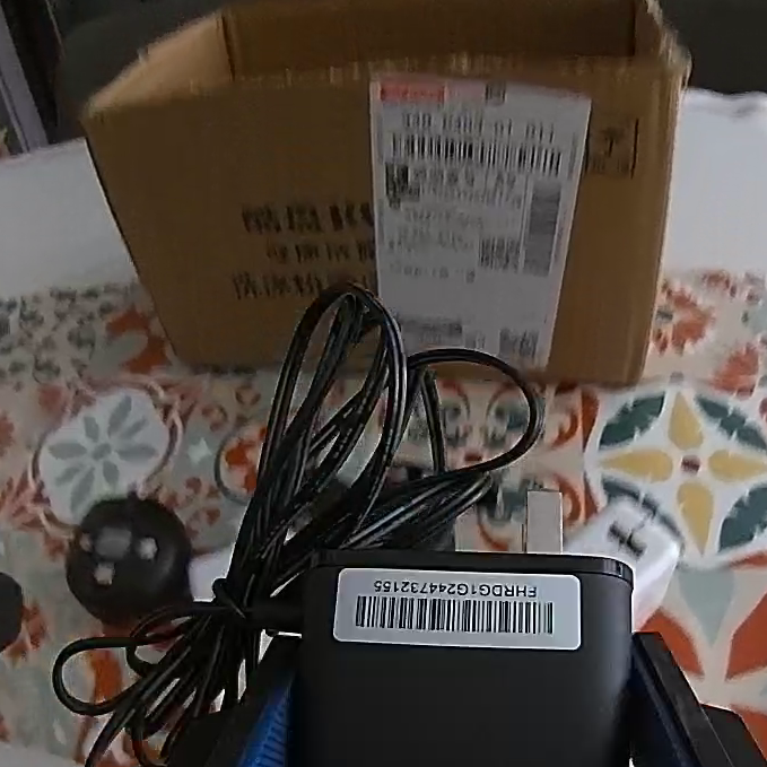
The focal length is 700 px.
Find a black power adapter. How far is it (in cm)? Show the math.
Pixel: (458, 683)
Edges: (297, 680), (626, 689)
Apparent span = √((626 - 297)² + (689 - 680)²) = 329 px
Real span ≈ 5.0 cm
Depth = focal length × real span / apparent span = 700 × 5.0 / 329 = 10.6 cm
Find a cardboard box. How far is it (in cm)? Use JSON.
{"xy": [232, 148], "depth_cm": 23.5}
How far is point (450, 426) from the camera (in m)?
0.307
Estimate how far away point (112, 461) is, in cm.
30.9
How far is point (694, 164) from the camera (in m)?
0.455
